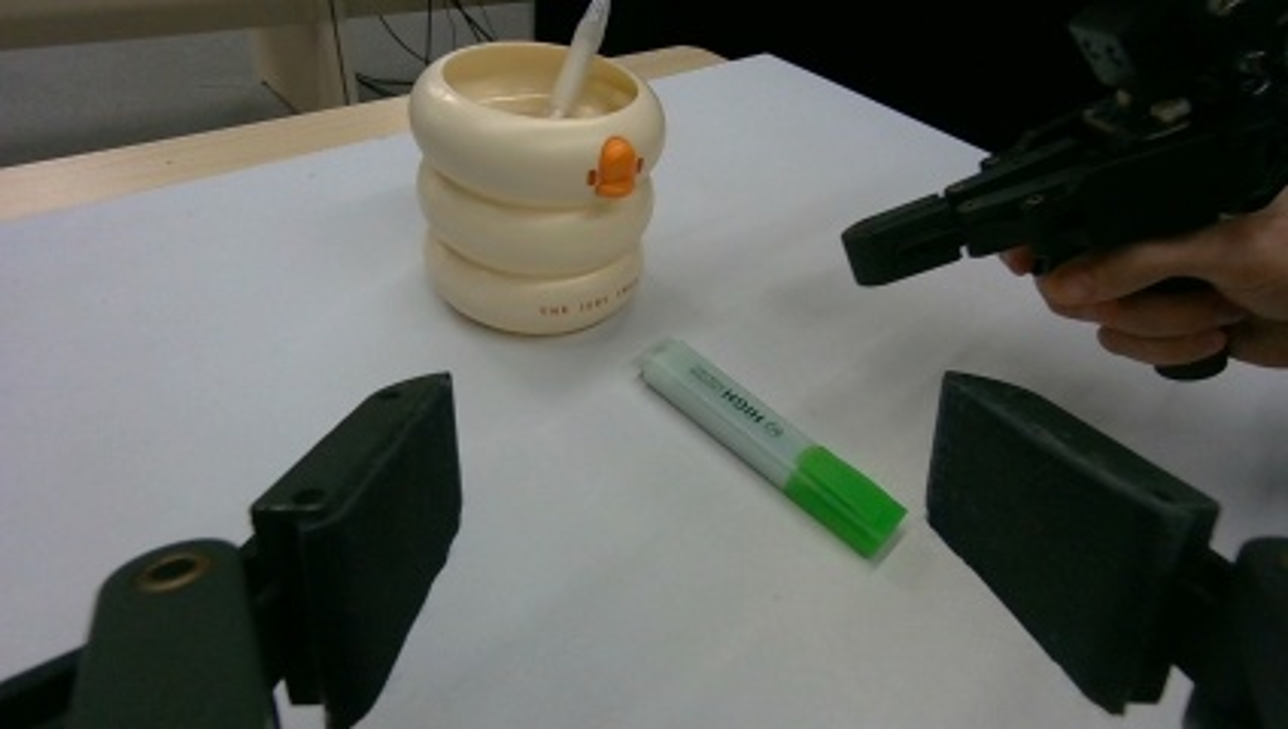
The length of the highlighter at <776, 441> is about 121 mm.
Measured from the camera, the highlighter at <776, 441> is 254 mm away.
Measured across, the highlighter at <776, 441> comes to 24 mm.
